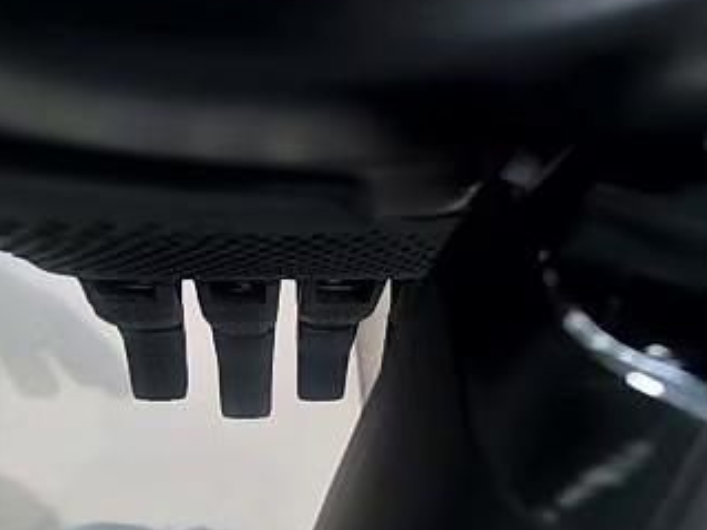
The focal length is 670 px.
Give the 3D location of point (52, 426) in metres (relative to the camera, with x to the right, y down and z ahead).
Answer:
(-0.111, 0.060, 0.236)

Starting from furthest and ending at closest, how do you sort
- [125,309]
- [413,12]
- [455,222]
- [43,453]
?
[43,453], [125,309], [455,222], [413,12]

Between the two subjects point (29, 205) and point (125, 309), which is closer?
point (29, 205)

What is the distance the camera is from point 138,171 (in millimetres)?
62

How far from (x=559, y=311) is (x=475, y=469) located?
1.9 centimetres

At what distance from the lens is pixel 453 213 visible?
0.08 meters

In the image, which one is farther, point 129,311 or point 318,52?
point 129,311

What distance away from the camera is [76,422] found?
0.24 meters

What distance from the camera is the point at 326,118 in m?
0.06

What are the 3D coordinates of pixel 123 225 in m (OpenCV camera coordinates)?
(-0.025, -0.004, 0.071)

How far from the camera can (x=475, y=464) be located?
2.76 inches

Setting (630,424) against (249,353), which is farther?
(249,353)

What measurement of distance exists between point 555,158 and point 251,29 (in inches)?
1.29

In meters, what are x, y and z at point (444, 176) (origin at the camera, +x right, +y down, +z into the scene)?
(0.009, -0.009, 0.071)

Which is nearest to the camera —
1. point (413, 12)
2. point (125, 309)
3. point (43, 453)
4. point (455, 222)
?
point (413, 12)

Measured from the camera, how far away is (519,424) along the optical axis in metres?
0.07

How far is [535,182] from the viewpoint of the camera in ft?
0.24

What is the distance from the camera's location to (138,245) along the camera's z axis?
0.08 meters

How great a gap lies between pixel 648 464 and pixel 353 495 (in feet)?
0.13

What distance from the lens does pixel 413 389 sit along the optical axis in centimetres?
7.9

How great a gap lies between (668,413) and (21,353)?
22.7 cm

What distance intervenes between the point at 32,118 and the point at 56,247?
2.5 cm

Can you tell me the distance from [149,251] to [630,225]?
54 millimetres
